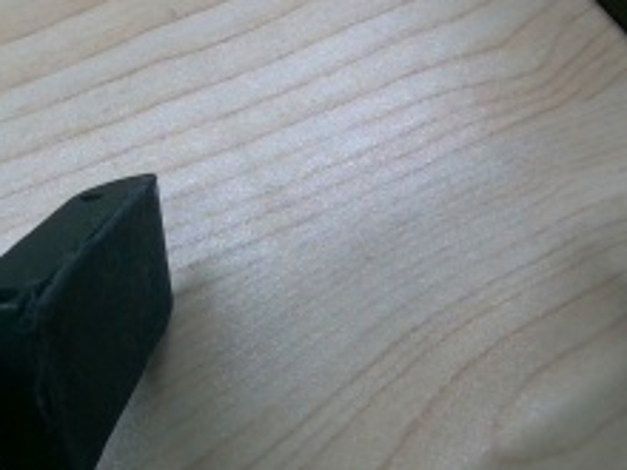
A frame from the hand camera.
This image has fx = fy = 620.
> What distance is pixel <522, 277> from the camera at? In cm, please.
10.0 centimetres
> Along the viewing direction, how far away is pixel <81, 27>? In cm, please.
12.9 centimetres
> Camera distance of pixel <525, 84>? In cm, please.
11.6 centimetres
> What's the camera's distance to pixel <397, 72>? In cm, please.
11.9 centimetres
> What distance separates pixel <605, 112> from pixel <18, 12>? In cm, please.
11.9 centimetres
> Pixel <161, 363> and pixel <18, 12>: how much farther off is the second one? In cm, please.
3.2 centimetres
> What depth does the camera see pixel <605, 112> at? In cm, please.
11.2 centimetres
